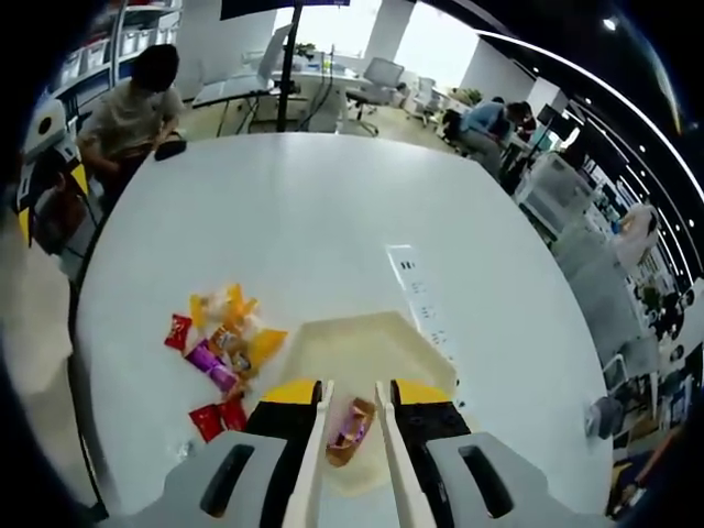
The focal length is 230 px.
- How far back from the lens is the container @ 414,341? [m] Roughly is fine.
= 0.27
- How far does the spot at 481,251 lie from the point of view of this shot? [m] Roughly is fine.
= 0.45
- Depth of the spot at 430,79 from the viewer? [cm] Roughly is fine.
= 284
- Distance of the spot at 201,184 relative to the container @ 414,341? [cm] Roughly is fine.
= 48
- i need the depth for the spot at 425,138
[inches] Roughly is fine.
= 114
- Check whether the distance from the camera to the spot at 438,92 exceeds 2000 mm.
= Yep
